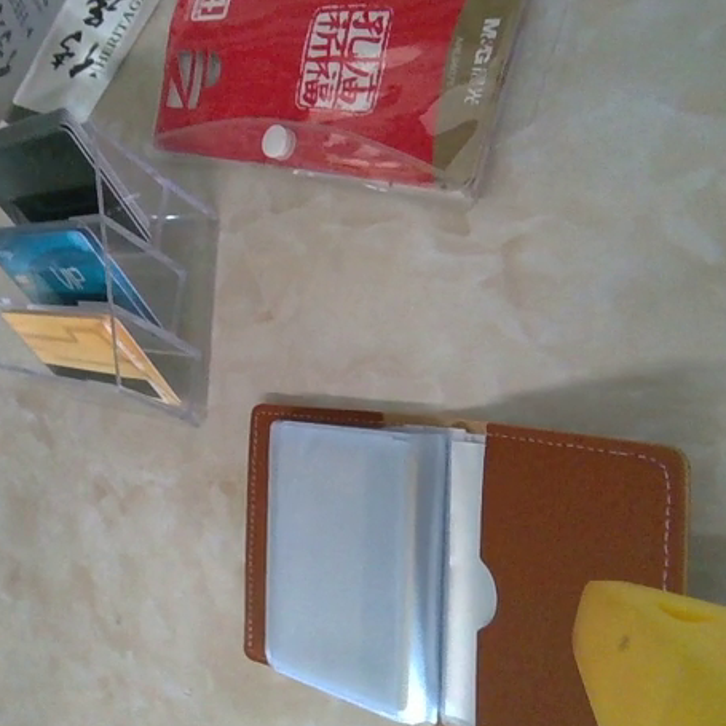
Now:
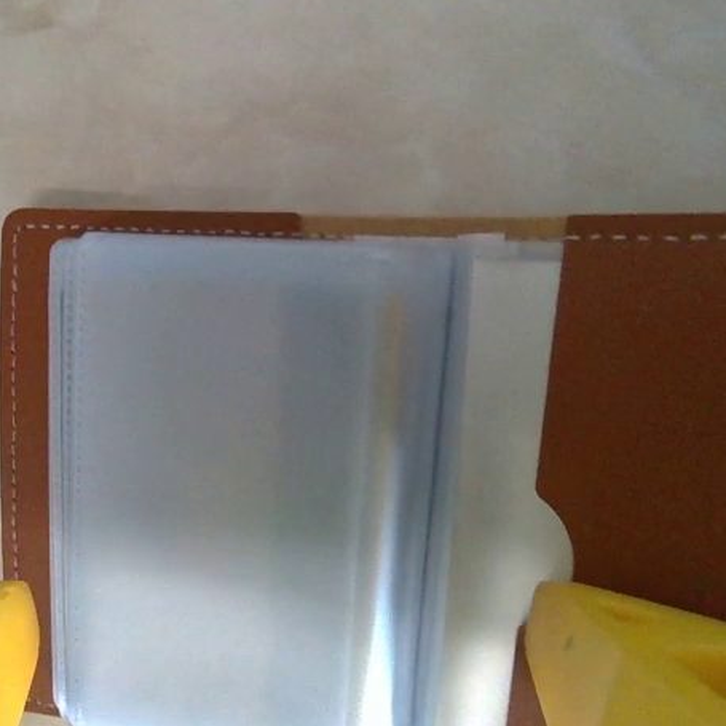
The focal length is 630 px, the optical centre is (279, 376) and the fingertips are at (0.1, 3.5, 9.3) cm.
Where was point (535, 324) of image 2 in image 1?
[474, 475]
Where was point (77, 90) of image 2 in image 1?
[283, 349]
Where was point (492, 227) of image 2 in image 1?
[460, 425]
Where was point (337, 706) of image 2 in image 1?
[394, 665]
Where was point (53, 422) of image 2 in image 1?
[269, 509]
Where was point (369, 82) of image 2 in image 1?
[409, 349]
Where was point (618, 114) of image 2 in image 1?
[520, 366]
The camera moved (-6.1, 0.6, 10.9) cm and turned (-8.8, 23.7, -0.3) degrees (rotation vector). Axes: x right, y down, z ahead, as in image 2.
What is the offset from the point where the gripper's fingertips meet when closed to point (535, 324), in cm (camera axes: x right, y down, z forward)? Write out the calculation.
In image 1: (474, 475)
Lens distortion: small
Without the rotation = (474, 475) rotated by (8.8, -23.7, 0.3) degrees = (206, 374)
Shift in x = 206 - 535 = -329 px
Pixels from centre = 206 - 279 = -73 px
Depth = (focal length × move right - pixels from centre × move ahead) / shift = (630 × (-6.1) - (-73) × 10.9) / (-329) = (-3843 - (-795.7)) / (-329) = -3047.3 / (-329) = 9.3 cm
Right of the camera = (x - centre x) × depth / focal length = (535 - 279) × 9.3 / 630 = 3.8 cm
Down from the camera = (y - centre y) × depth / focal length = (324 - 376) × 9.3 / 630 = -0.8 cm
From the fingertips = (right, down, depth) - fingertips = (3.8, -0.8, 9.3) - (0.1, 3.5, 9.3) = (3.7, -4.3, 0.0) cm
Is that point where the fingertips would close? no
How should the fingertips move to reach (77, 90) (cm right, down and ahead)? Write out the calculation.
In image 1: (283, 349)
Lens distortion: small
Without the rotation = (283, 349) rotated by (8.8, -23.7, 0.3) degrees = (4, 241)
Shift in y = 241 - 90 = 151 px
Pixels from centre = 241 - 376 = -135 px
Depth = (focal length × move down - pixels from centre × move ahead) / shift = (630 × 0.6 - (-135) × 10.9) / 151 = (378 - (-1471.5)) / 151 = 1849.5 / 151 = 12.2 cm
Right of the camera = (x - centre x) × depth / focal length = (77 - 279) × 12.2 / 630 = -3.9 cm
Down from the camera = (y - centre y) × depth / focal length = (90 - 376) × 12.2 / 630 = -5.5 cm
From the fingertips = (right, down, depth) - fingertips = (-3.9, -5.5, 12.2) - (0.1, 3.5, 9.3) = (-4.0, -9.0, 2.9) cm
Is that point where the fingertips would close? no
